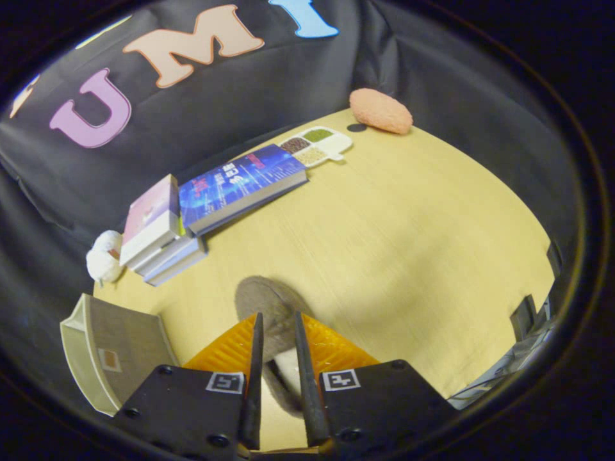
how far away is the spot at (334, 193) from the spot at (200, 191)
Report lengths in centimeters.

29 centimetres

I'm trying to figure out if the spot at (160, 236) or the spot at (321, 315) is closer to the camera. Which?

the spot at (321, 315)

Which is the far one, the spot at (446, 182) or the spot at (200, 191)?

the spot at (200, 191)

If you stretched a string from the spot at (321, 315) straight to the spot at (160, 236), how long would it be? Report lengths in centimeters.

32 centimetres

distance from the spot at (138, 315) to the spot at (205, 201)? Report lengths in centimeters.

29 centimetres

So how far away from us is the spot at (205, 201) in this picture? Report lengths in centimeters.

39 centimetres

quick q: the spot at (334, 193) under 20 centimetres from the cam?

no

